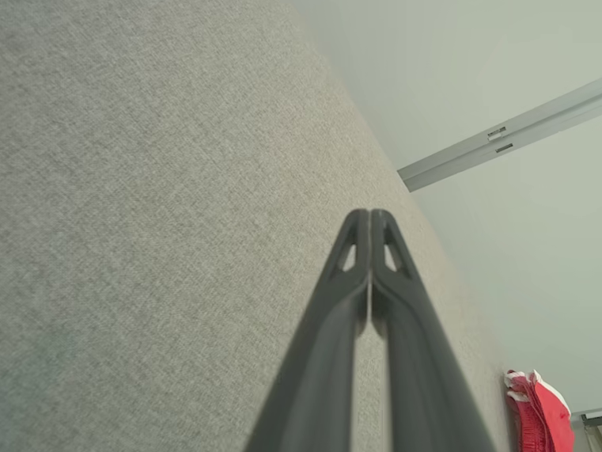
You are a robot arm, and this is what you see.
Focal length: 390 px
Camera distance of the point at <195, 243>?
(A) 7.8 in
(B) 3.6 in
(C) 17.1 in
(A) 7.8 in
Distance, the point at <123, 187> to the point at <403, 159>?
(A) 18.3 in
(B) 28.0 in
(B) 28.0 in
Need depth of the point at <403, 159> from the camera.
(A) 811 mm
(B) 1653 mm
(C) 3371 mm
(A) 811 mm
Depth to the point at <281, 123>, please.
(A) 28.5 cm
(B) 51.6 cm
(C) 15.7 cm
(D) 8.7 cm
(A) 28.5 cm
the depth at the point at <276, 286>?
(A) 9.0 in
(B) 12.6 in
(A) 9.0 in
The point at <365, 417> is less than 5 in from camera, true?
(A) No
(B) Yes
(A) No
